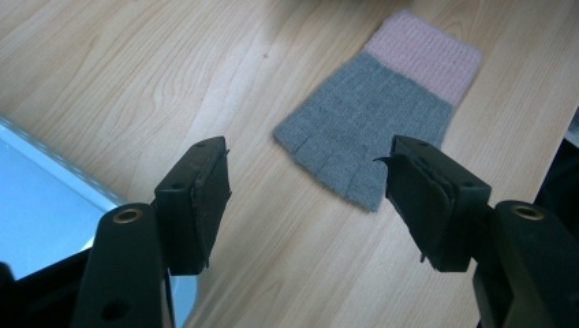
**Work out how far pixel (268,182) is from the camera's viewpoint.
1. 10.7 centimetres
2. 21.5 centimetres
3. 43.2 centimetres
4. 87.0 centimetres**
2

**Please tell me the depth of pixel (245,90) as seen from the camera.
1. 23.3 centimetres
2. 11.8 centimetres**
1

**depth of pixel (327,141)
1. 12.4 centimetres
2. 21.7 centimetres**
2

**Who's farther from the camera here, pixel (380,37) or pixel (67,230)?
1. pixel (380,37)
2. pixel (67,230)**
1

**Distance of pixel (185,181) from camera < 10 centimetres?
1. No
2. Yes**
2

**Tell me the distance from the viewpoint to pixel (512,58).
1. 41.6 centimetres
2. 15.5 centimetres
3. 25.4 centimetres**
3

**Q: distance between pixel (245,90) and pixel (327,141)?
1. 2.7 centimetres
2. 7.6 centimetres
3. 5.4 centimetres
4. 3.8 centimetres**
2

